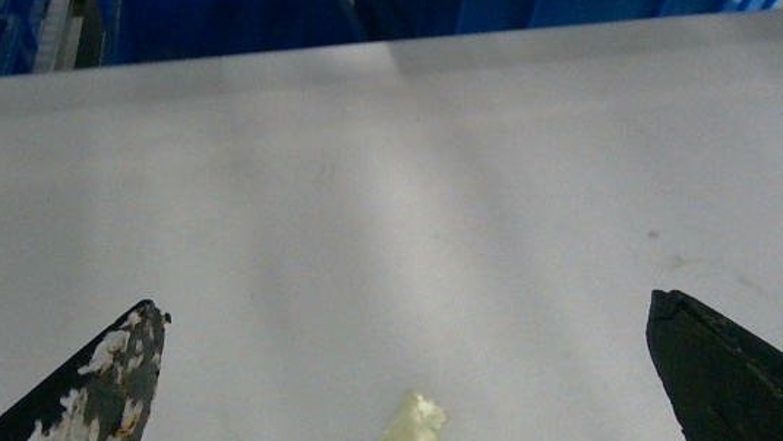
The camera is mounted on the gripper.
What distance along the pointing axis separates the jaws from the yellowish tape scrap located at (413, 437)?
Close to 8 centimetres.
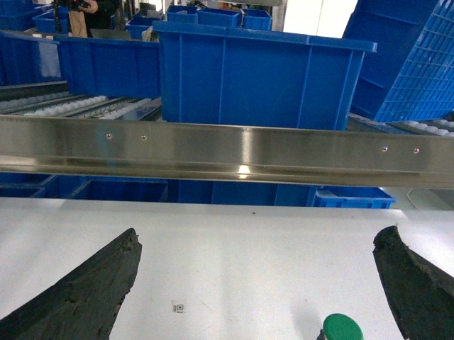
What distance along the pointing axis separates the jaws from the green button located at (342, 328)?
Close to 9 centimetres.
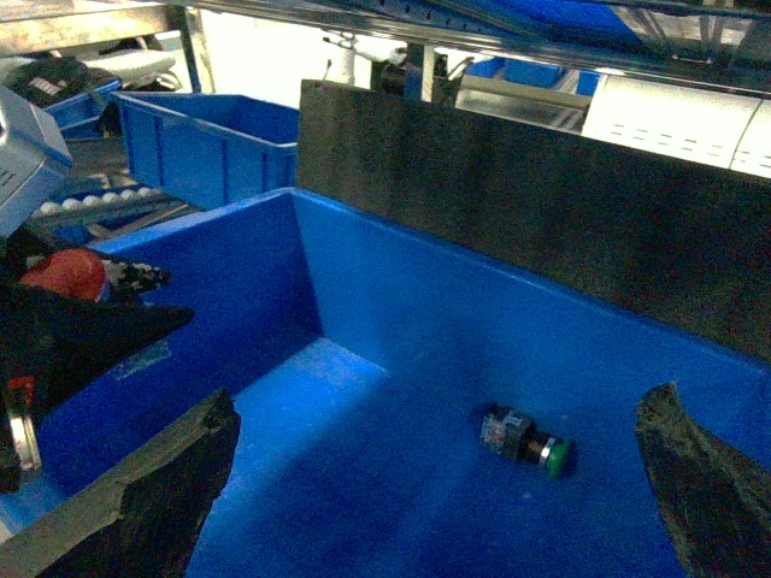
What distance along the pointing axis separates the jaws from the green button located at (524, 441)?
Close to 23 centimetres.
